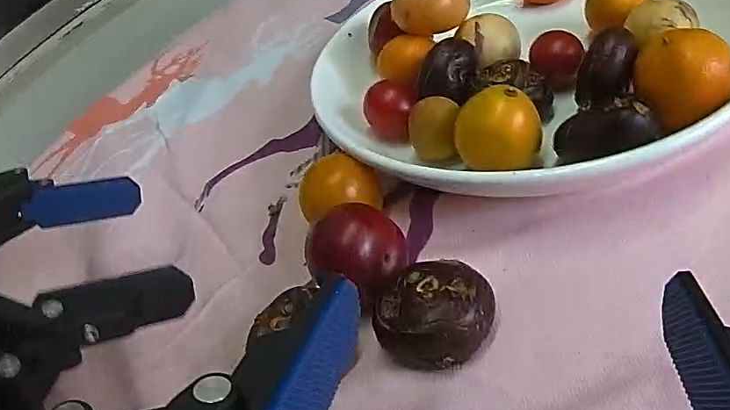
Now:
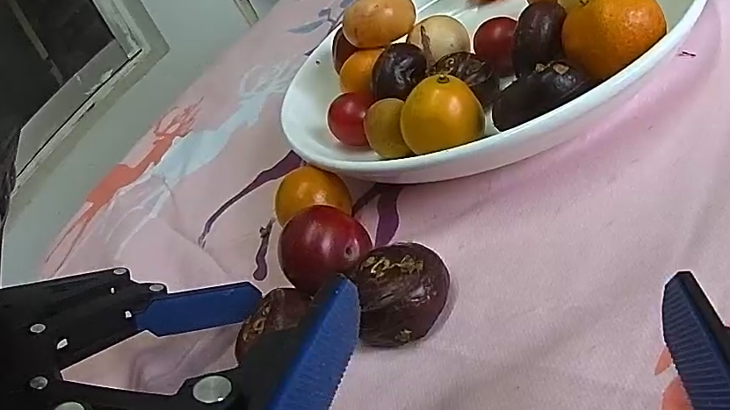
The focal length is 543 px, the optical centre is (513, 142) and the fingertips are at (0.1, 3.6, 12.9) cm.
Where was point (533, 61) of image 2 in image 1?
[606, 92]
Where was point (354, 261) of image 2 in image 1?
[393, 271]
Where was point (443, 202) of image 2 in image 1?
[484, 218]
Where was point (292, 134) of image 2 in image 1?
[322, 111]
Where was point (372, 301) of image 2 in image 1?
[418, 322]
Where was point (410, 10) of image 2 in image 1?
[466, 4]
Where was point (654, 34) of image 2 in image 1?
out of view
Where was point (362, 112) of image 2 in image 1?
[404, 104]
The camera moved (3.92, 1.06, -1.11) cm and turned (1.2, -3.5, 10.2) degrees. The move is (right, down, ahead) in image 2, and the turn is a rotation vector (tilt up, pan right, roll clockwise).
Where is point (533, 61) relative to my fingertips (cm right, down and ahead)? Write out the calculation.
Match in image 1: (606, 92)
Lens distortion: small
Without the rotation = (606, 92) rotated by (-1.2, 3.5, -10.2) degrees = (631, 84)
Shift in x = 631 - 533 = 98 px
Pixels from centre = 631 - 513 = 118 px
Depth = (focal length * move right - pixels from centre * move ahead) / shift = (543 * 3.92 - 118 * (-1.11)) / 98 = (2128.56 - (-130.98)) / 98 = 2259.54 / 98 = 23.1 cm
Right of the camera = (x - centre x) * depth / focal length = (533 - 513) * 23.1 / 543 = 0.9 cm
Down from the camera = (y - centre y) * depth / focal length = (61 - 142) * 23.1 / 543 = -3.4 cm
From the fingertips = (right, down, depth) - fingertips = (0.9, -3.4, 23.1) - (0.1, 3.6, 12.9) = (0.8, -7.0, 10.2) cm
Would the fingertips close on that exact spot? no
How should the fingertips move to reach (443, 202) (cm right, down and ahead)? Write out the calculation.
Match in image 1: (484, 218)
Lens distortion: small
Without the rotation = (484, 218) rotated by (-1.2, 3.5, -10.2) degrees = (532, 231)
Shift in x = 532 - 443 = 89 px
Pixels from centre = 532 - 513 = 19 px
Depth = (focal length * move right - pixels from centre * move ahead) / shift = (543 * 3.92 - 19 * (-1.11)) / 89 = (2128.56 - (-21.09)) / 89 = 2149.65 / 89 = 24.2 cm
Right of the camera = (x - centre x) * depth / focal length = (443 - 513) * 24.2 / 543 = -3.1 cm
Down from the camera = (y - centre y) * depth / focal length = (202 - 142) * 24.2 / 543 = 2.7 cm
From the fingertips = (right, down, depth) - fingertips = (-3.1, 2.7, 24.2) - (0.1, 3.6, 12.9) = (-3.2, -0.9, 11.3) cm
Would the fingertips close on that exact spot? no
